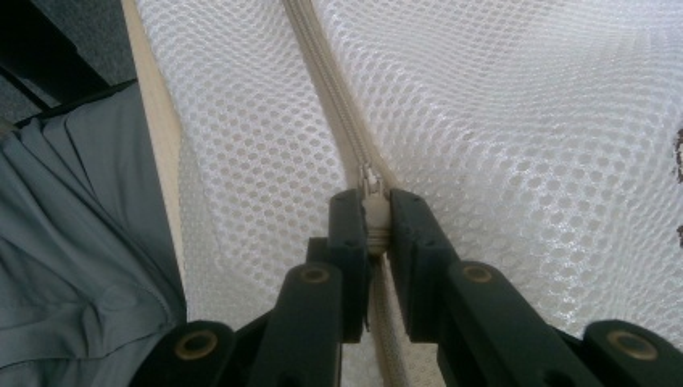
the zipper at pixel (x=322, y=66) z-depth ... 0.113 metres
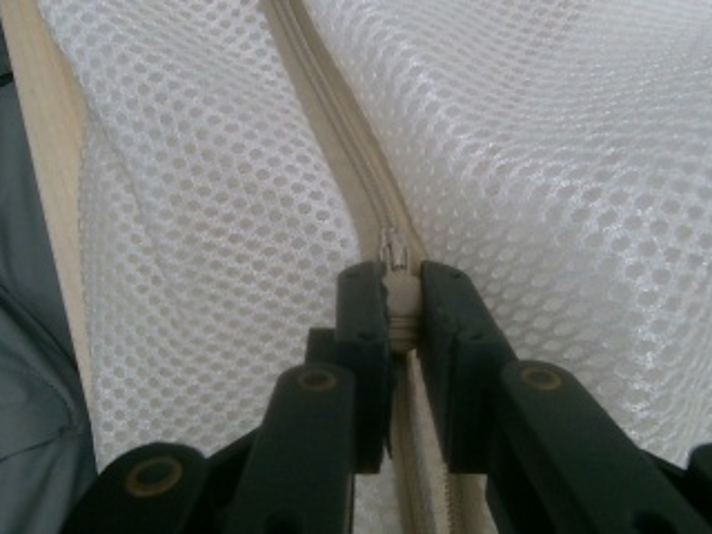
the spot at pixel (x=519, y=481) z-depth ... 0.062 metres
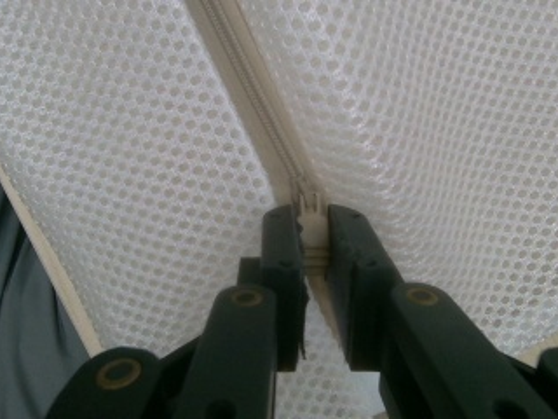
the spot at pixel (x=138, y=173) z-depth ... 0.096 metres
